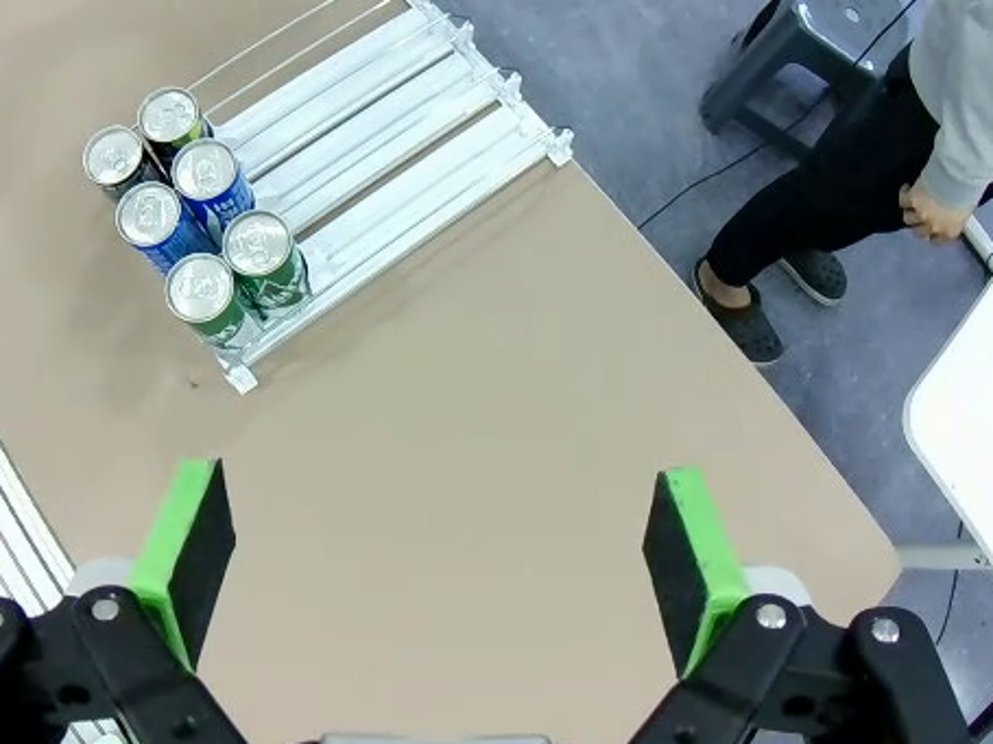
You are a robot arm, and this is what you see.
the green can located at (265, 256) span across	5 cm
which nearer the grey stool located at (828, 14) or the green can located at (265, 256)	the green can
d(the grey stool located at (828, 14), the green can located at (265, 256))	133 cm
